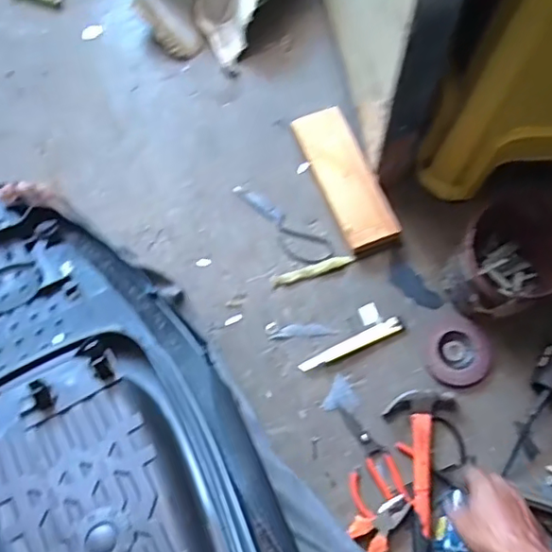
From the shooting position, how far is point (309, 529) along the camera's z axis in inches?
19.79

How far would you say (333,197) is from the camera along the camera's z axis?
889 millimetres

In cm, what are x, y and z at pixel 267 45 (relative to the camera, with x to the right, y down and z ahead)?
(-1.4, -38.9, 98.4)

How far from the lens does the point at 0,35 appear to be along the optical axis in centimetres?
101.0

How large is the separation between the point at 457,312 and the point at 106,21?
75.6cm

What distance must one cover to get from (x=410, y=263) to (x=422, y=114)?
0.760ft

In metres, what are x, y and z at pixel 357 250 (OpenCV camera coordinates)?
(0.122, -0.038, 0.874)

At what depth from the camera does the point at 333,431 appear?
0.813 meters

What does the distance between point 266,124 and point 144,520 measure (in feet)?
2.227

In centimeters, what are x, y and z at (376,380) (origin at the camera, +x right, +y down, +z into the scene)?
(14.3, 14.8, 82.9)

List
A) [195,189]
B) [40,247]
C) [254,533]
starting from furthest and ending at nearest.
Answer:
[195,189] → [40,247] → [254,533]

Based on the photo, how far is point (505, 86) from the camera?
71.0 cm

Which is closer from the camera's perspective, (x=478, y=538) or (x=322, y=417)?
(x=478, y=538)

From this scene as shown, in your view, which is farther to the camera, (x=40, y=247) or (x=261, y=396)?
(x=261, y=396)

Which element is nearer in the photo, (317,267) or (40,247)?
(40,247)

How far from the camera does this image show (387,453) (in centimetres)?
79.8

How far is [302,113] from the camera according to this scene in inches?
37.59

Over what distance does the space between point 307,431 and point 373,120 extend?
44.1cm

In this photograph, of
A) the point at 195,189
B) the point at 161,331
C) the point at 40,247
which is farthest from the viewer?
the point at 195,189

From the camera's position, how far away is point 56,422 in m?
0.492

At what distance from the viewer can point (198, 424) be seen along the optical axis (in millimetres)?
469

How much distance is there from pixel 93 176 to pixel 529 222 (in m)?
0.674

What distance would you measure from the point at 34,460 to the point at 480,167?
684 mm
